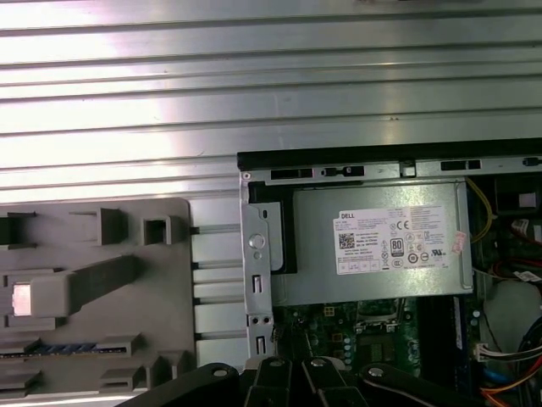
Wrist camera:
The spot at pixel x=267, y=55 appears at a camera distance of 39 cm.
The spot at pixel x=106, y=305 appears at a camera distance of 37 cm.
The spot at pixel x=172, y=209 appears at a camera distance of 38 cm.
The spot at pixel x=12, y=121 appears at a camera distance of 38 cm.
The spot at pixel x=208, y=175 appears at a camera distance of 38 cm.
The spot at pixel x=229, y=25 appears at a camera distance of 39 cm.
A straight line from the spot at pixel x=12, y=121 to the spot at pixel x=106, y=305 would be 24 cm long.
